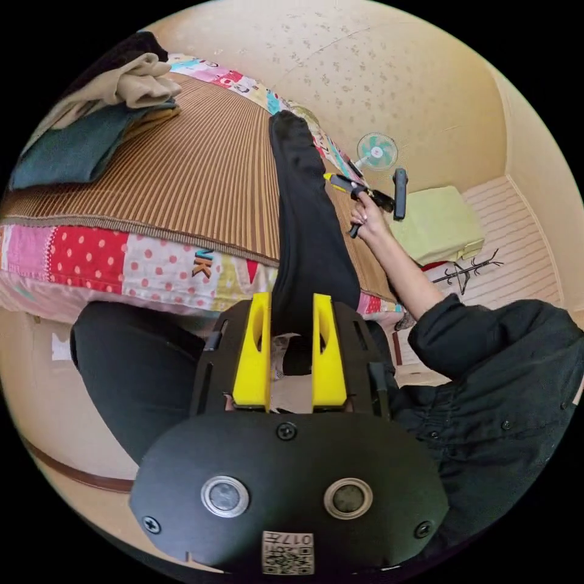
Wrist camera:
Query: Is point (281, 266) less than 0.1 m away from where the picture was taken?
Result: Nope.
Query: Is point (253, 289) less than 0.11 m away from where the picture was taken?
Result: Nope.
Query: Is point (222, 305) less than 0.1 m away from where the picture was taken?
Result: Nope.
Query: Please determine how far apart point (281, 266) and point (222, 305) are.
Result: Roughly 10.8 cm.
